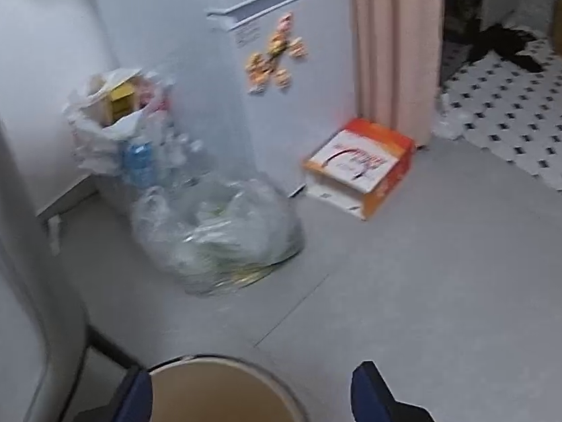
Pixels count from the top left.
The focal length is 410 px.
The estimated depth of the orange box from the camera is 41.6 inches.
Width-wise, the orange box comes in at 9.2 inches.
